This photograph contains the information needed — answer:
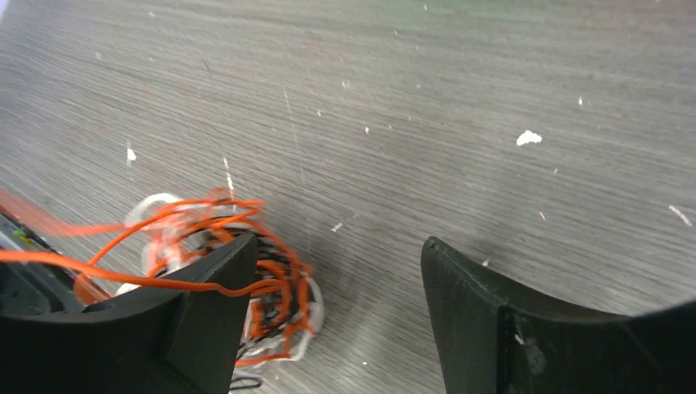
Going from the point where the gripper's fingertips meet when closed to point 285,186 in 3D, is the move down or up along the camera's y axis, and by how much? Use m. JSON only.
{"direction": "up", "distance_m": 0.027}

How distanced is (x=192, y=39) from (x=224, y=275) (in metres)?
0.239

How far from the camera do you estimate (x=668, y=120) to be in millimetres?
148

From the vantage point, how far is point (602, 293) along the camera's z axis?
146mm

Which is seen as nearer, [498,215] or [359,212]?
[498,215]

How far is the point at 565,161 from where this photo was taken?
0.526 ft

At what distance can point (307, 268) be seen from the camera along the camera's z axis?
0.201 metres

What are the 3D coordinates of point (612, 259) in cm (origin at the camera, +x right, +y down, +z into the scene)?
(11.2, 2.4, 14.7)

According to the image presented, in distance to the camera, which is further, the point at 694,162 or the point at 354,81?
the point at 354,81

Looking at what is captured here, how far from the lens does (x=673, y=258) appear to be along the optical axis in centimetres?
13.9

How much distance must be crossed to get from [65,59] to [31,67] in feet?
0.189

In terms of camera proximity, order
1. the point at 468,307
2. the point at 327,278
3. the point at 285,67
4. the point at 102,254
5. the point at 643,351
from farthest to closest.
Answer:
the point at 102,254 > the point at 285,67 > the point at 327,278 > the point at 468,307 > the point at 643,351

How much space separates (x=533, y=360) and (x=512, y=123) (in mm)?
137

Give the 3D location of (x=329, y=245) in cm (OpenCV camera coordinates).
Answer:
(-0.8, 2.4, 19.9)

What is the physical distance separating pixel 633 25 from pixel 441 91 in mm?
88

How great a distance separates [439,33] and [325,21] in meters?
0.076

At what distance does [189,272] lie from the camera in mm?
102

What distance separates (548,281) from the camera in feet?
0.507

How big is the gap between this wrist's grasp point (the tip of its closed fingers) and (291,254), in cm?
6.4

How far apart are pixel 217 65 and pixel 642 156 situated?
0.260 metres

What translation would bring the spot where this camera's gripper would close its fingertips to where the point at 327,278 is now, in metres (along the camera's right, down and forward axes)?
(-0.006, 0.024, 0.046)

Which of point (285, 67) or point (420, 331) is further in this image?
point (285, 67)

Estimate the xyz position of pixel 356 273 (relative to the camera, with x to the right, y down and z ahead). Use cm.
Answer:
(0.7, 3.8, 18.9)

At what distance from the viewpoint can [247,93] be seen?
0.800 ft

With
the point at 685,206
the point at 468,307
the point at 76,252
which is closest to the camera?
the point at 468,307

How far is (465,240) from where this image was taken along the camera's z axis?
17.1 cm

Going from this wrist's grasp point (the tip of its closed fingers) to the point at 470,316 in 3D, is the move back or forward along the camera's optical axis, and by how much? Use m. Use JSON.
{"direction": "back", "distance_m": 0.056}
